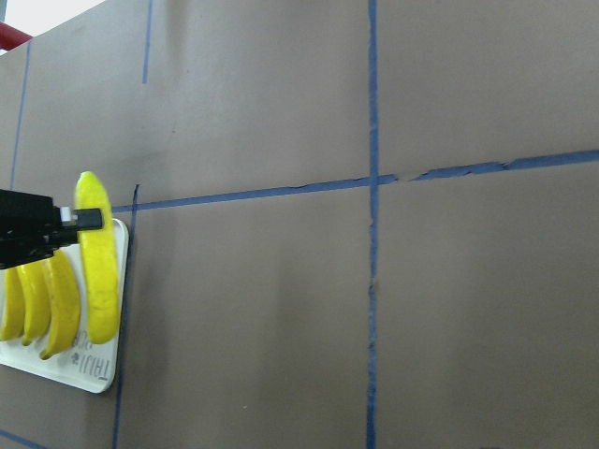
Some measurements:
Operator: If I'm looking through this camera, how far away is pixel <207, 181>? (in millimetres) Digits only.
Robot: 603
Operator: How far are pixel <465, 104> and pixel <381, 51> from each other? (in millimetres) Digits only.
Robot: 119
Operator: Compute the depth of pixel <381, 51> in camera coordinates. (in millimetres) Digits only.
Robot: 488
Operator: Less than 300mm between the lens and pixel <473, 150>?
Robot: no
Operator: Give an estimate of the distance between pixel <473, 150> and pixel <457, 148>. (in millimetres) Digits only.
Robot: 15
Operator: What is the depth value of pixel <457, 148>? (in millimetres) Digits only.
Robot: 430
